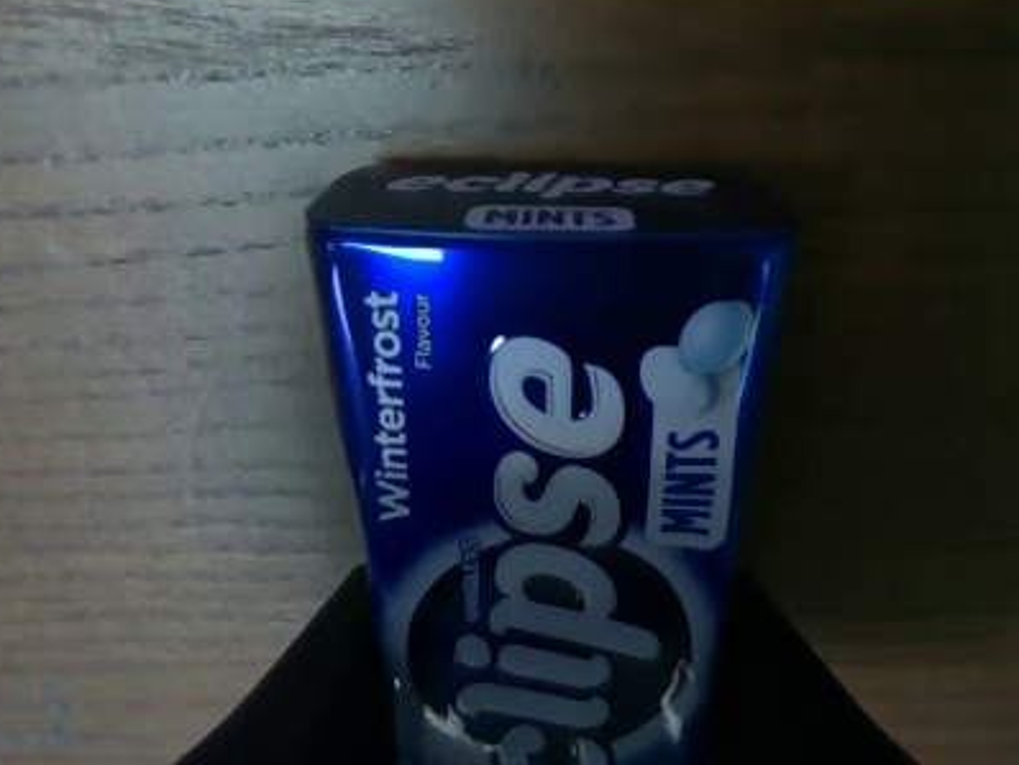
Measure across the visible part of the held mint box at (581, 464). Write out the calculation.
Physical size ≈ 3.2 cm
Edge pixels: (352, 464), (748, 464)
Size in the image = 748 - 352 = 396 px
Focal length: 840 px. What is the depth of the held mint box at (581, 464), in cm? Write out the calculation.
Depth = focal length × physical size / size in the image = 840 × 3.2 / 396 = 6.8 cm
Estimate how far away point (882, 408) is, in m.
0.096
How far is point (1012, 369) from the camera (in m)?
0.095
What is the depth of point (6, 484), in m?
0.097
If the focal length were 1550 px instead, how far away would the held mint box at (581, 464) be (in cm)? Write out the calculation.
Depth = focal length × physical size / size in the image = 1550 × 3.2 / 396 = 12.5 cm
